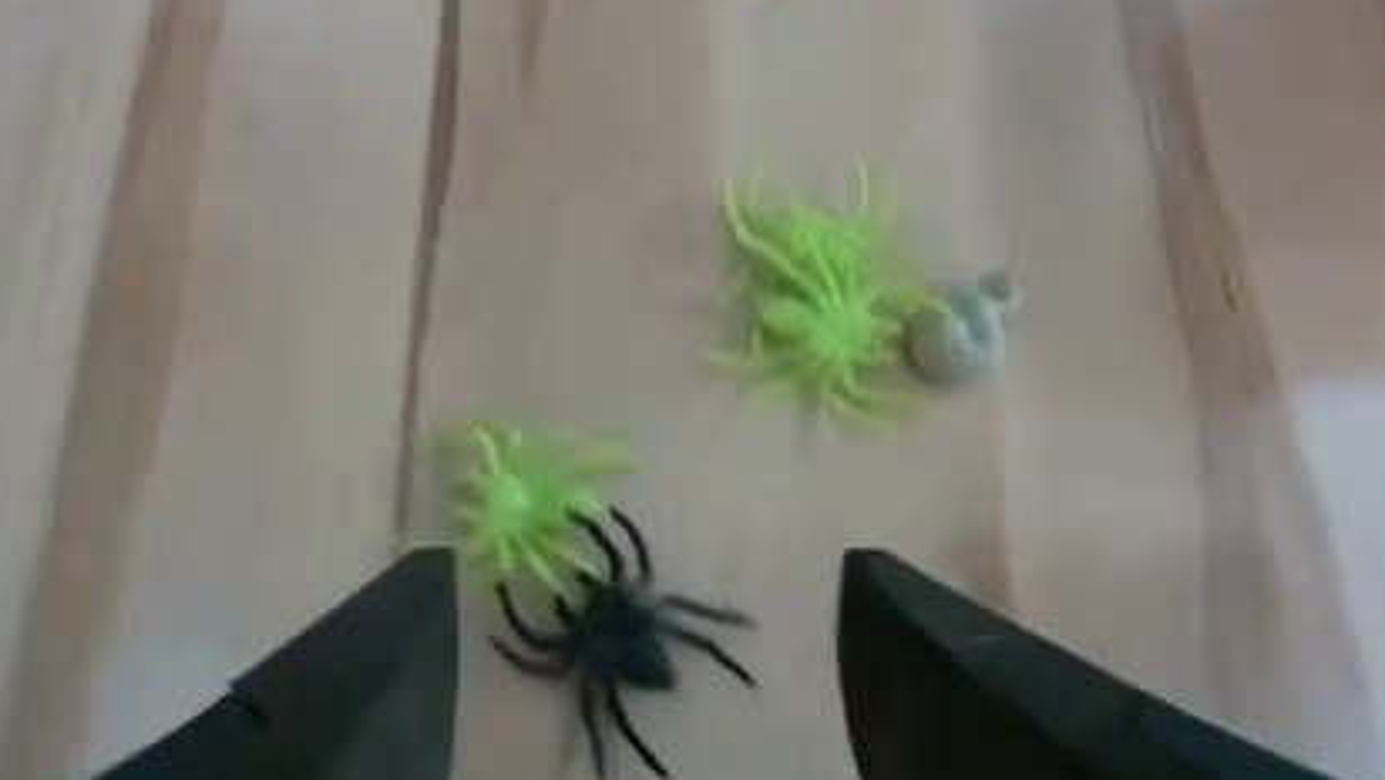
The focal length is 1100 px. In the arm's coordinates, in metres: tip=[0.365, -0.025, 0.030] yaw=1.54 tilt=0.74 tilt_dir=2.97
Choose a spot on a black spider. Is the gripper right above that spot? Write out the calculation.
Black spider: at (606, 640)
Going straight down, the gripper lands at: (613, 662)
Offset right in the picture ≈ -0.001 m
Offset up in the picture ≈ 0.003 m
Picture right, in the arm's axes = (cos(yaw), sin(yaw)) = (cos(1.54), sin(1.54)) = (0.031, 1.000)
Picture up, in the arm's axes = (-sin(yaw), cos(yaw)) = (-1.000, 0.031)
Move = offset right · picture right + offset up · picture up = -0.001 · (0.031, 1.000) + 0.003 · (-1.000, 0.031) = (-0.003, -0.001) m
New position = tip + move = (0.365, -0.025) + (-0.003, -0.001) = (0.362, -0.026) m
Length of the move = √((-0.003)² + (-0.001)²) = 0.003 m
Lined up (within 0.02 m)? 0.003 < 0.02, so yes
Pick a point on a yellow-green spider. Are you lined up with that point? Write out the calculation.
Yellow-green spider: at (529, 492)
Going straight down, the gripper lands at: (613, 662)
Offset right in the picture ≈ -0.012 m
Offset up in the picture ≈ 0.022 m
Picture right, in the arm's axes = (cos(yaw), sin(yaw)) = (cos(1.54), sin(1.54)) = (0.031, 1.000)
Picture up, in the arm's axes = (-sin(yaw), cos(yaw)) = (-1.000, 0.031)
Move = offset right · picture right + offset up · picture up = -0.012 · (0.031, 1.000) + 0.022 · (-1.000, 0.031) = (-0.022, -0.011) m
New position = tip + move = (0.365, -0.025) + (-0.022, -0.011) = (0.343, -0.036) m
Length of the move = √((-0.022)² + (-0.011)²) = 0.025 m
Lined up (within 0.02 m)? 0.025 ≥ 0.02, so no
